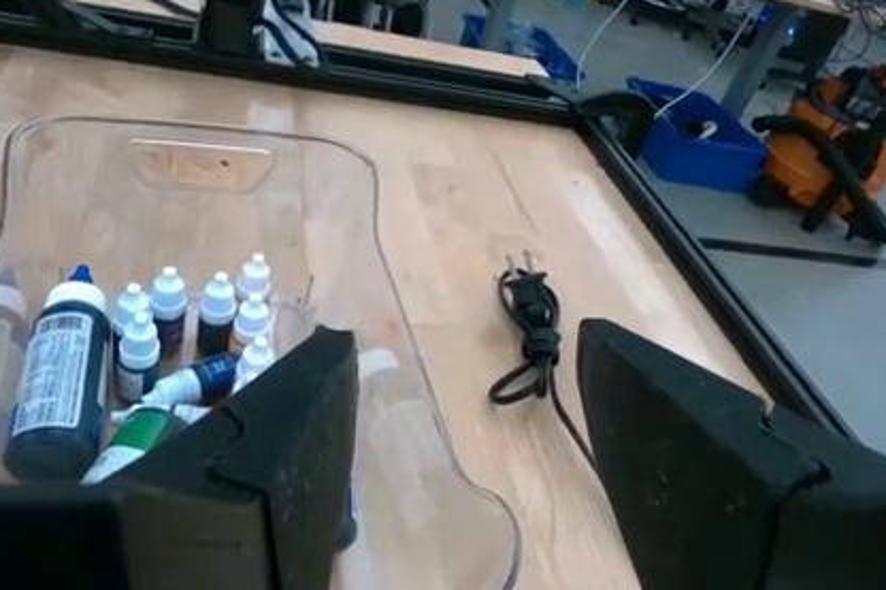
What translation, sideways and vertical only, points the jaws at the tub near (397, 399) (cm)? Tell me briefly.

That's 1.4 cm left and 15.6 cm down.

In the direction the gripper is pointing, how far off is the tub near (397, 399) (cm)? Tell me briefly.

Something like 21.5 cm.

